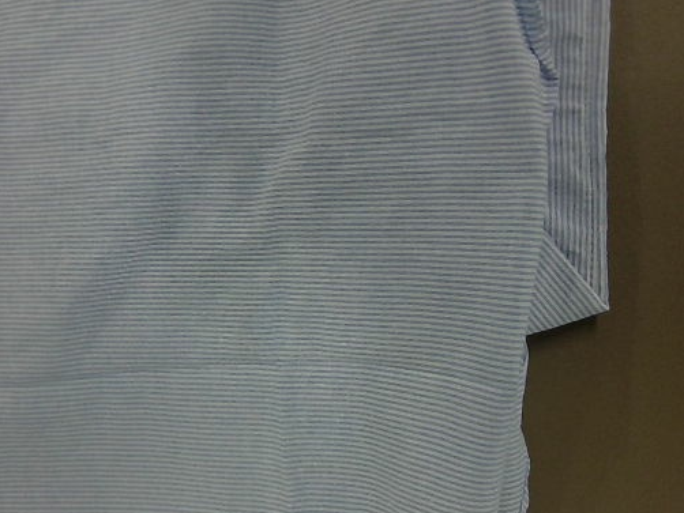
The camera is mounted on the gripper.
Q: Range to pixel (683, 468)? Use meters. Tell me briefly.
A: Pixel (683, 468) has a depth from the camera of 0.254 m.
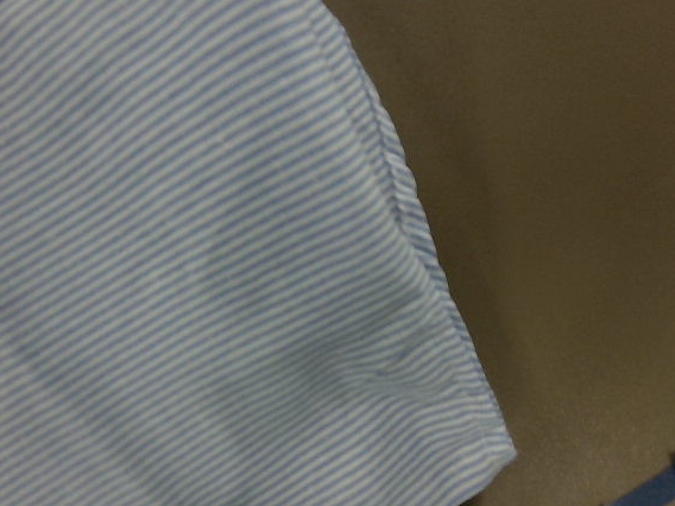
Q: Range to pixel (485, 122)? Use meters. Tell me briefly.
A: Pixel (485, 122) has a depth from the camera of 0.144 m.
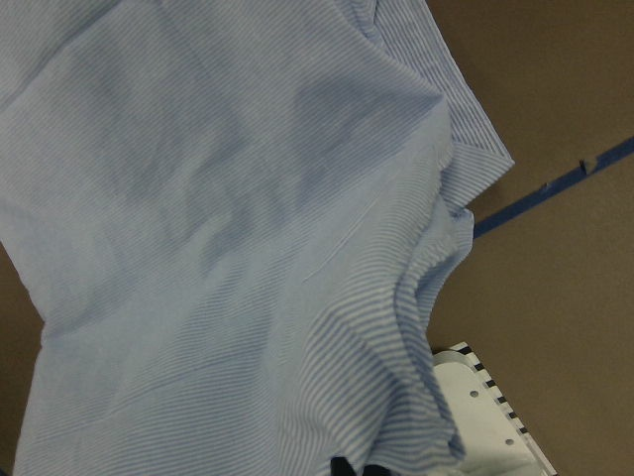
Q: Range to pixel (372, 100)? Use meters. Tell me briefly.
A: Pixel (372, 100) has a depth from the camera of 0.295 m.
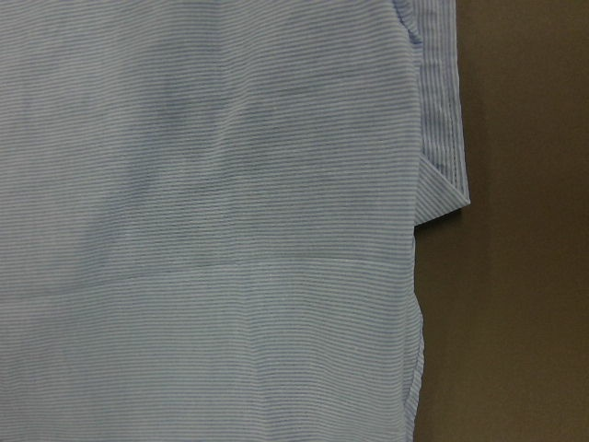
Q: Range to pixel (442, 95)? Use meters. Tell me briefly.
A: Pixel (442, 95) has a depth from the camera of 0.248 m.
